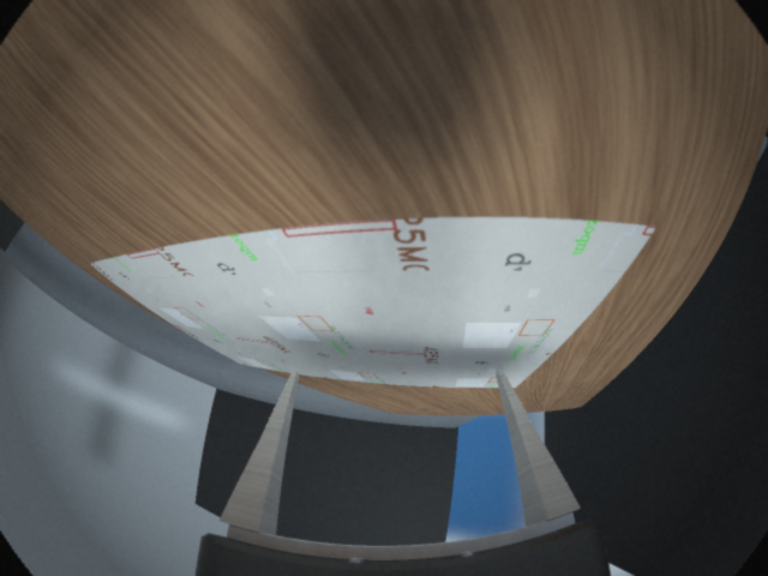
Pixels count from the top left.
the spot at pixel (424, 370) along-axis distance ahead of gripper: 37 mm
the sheet of paper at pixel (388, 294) offset left or right of the fingertips: 6 mm to the left
the spot at pixel (424, 370) lateral offset from the fingertips: 21 mm to the right
forward end effector travel left to the spot at pixel (367, 309): 6 mm
gripper tip distance to the spot at pixel (335, 341): 46 mm
hand lateral shift for the spot at pixel (367, 309): 15 mm to the left
